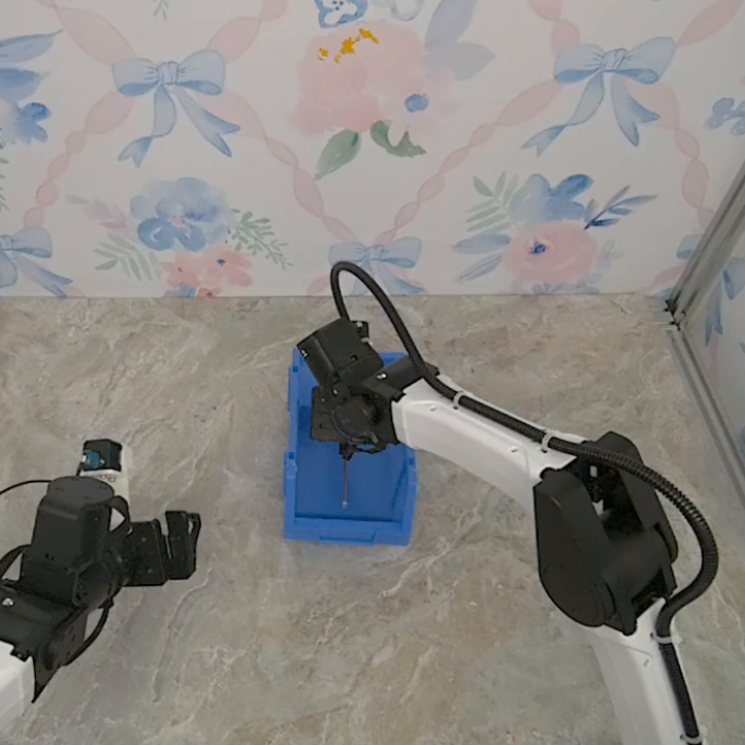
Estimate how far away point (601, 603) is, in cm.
56.7
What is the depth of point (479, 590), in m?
0.928
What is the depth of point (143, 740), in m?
0.825
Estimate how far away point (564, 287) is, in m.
1.240
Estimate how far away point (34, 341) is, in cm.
117.7
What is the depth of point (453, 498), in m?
1.006
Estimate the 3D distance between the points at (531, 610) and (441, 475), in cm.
20.4
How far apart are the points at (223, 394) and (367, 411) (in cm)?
40.8
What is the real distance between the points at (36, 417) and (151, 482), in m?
0.202
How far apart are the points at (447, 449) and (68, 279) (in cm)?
76.6
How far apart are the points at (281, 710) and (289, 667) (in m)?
0.049
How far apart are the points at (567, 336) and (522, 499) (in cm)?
64.0
